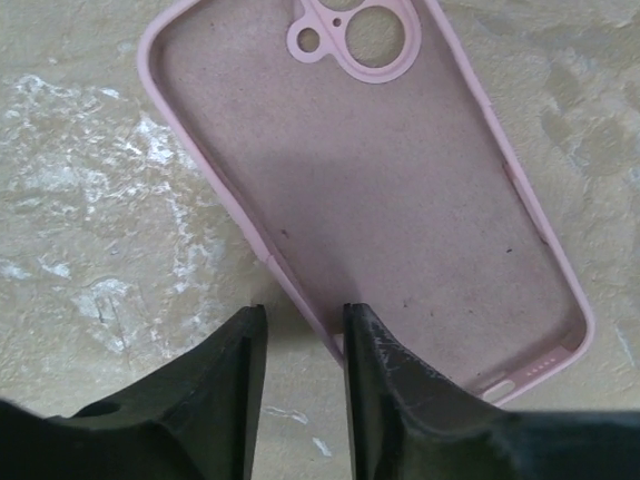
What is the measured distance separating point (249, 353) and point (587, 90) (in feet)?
0.415

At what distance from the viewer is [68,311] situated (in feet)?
0.481

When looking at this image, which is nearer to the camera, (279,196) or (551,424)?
(551,424)

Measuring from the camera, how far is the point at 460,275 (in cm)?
15.4

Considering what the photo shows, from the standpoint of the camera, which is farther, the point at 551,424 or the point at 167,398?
the point at 167,398

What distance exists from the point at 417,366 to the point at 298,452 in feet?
0.297

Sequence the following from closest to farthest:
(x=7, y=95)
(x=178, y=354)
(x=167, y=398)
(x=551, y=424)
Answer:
1. (x=551, y=424)
2. (x=167, y=398)
3. (x=7, y=95)
4. (x=178, y=354)

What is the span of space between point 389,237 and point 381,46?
0.056 metres

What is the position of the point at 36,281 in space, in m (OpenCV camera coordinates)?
(-0.084, 0.012, 0.143)

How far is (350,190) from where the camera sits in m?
0.144

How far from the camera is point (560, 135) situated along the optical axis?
14.7 centimetres

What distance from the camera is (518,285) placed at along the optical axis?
15.7cm

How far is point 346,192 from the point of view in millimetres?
144

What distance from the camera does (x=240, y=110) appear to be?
0.136m

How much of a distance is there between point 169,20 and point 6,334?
0.105 meters

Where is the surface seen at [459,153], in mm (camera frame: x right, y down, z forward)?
(42, -26, 144)

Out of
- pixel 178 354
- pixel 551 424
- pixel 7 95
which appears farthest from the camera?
pixel 178 354

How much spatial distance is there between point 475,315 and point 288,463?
8.2 centimetres

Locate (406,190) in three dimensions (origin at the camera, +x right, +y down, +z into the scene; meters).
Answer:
(0.027, -0.015, 0.146)

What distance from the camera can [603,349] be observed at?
0.167 metres

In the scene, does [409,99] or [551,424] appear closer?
[551,424]

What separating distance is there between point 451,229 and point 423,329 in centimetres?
3.4

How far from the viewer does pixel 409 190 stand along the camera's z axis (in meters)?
0.146
